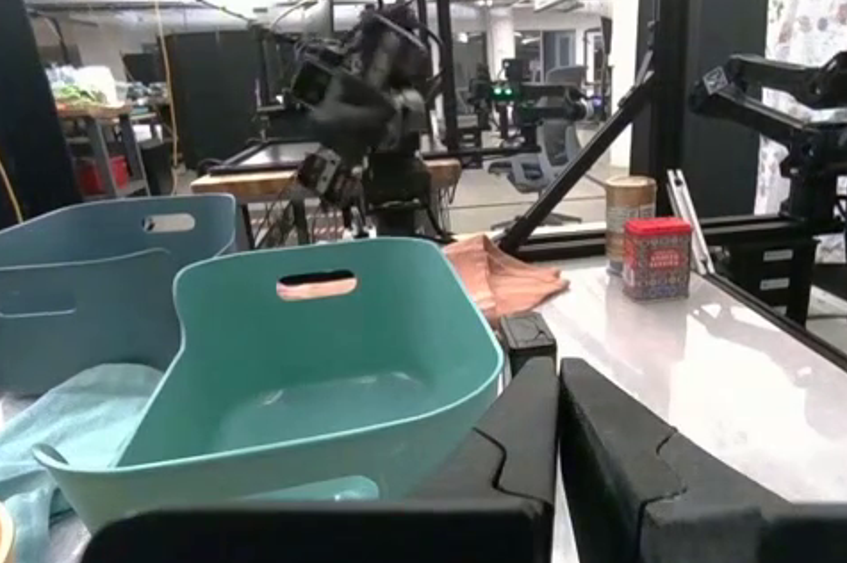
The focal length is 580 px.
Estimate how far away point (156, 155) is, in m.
5.293
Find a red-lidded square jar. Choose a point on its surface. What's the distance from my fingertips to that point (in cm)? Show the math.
Where the fingertips would meet: at (562, 387), depth ~ 11.0 cm
Red-lidded square jar: at (657, 237), depth ~ 61.3 cm
Forward = object depth - fingertip depth = 61.3 - 11.0 = 50.3 cm
Right of the fingertips ~ 14.7 cm
Down from the fingertips ~ -7.1 cm
Straight-line distance = sqrt(forward**2 + right**2 + down**2) = sqrt(50.3**2 + 14.7**2 + (-7.1)**2) = 52.9 cm
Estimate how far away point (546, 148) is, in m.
1.890
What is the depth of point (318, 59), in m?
0.553
